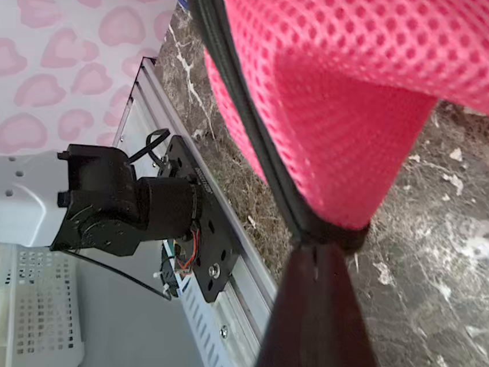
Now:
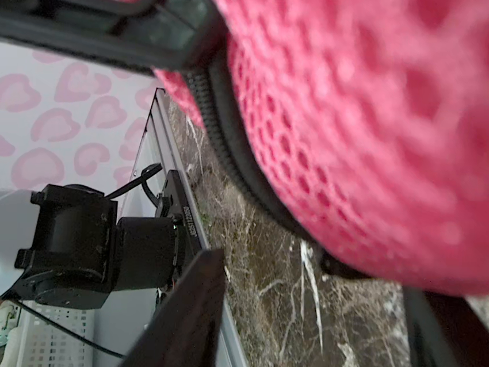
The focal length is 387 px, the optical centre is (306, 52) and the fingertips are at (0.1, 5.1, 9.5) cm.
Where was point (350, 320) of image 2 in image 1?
[384, 245]
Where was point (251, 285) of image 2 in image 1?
[279, 227]
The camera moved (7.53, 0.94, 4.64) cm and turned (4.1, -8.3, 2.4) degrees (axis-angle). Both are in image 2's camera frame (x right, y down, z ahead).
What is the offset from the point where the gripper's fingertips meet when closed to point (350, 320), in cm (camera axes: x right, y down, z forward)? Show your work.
Same point in image 1: (384, 245)
Lens distortion: small
Without the rotation = (384, 245) rotated by (-4.1, 8.3, -2.4) degrees = (459, 285)
Disparity in x = 459 - 350 = 109 px
Pixels from centre = 459 - 306 = 153 px
Depth = (focal length × move right - pixels from centre × move ahead) / disparity = (387 × 7.53 - 153 × 4.64) / 109 = (2914.11 - 709.92) / 109 = 2204.19 / 109 = 20.2 cm
Right of the camera ≈ 2.3 cm
Down from the camera ≈ 13.0 cm
Offset = (right, down, depth) - fingertips = (2.3, 13.0, 20.2) - (0.1, 5.1, 9.5) = (2.2, 7.9, 10.7) cm
If I closed now, would that point be between the fingertips? no
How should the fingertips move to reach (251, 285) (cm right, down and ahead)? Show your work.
Same point in image 1: (279, 227)
Lens distortion: small
Without the rotation = (279, 227) rotated by (-4.1, 8.3, -2.4) degrees = (343, 262)
Disparity in x = 343 - 251 = 92 px
Pixels from centre = 343 - 306 = 37 px
Depth = (focal length × move right - pixels from centre × move ahead) / disparity = (387 × 7.53 - 37 × 4.64) / 92 = (2914.11 - 171.68) / 92 = 2742.43 / 92 = 29.8 cm
Right of the camera ≈ -4.3 cm
Down from the camera ≈ 16.7 cm
Offset = (right, down, depth) - fingertips = (-4.3, 16.7, 29.8) - (0.1, 5.1, 9.5) = (-4.4, 11.6, 20.3) cm
If I closed now, would that point be between the fingertips? no
